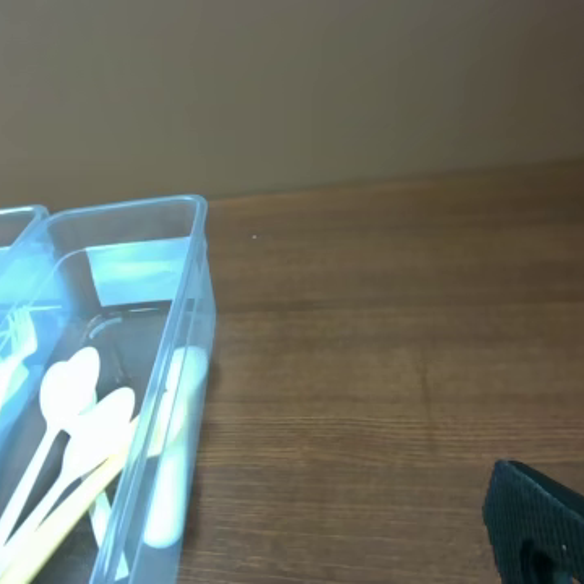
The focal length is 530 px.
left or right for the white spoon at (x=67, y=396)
Left.

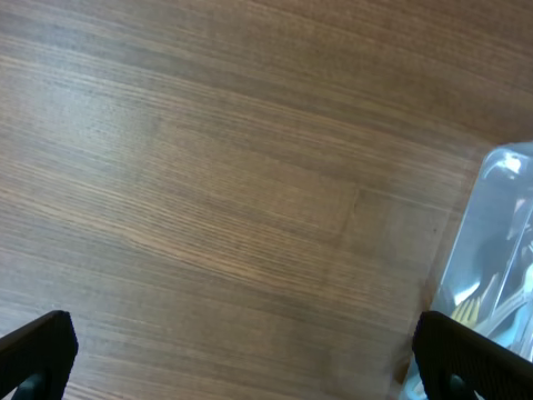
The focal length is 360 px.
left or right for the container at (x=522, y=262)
Right.

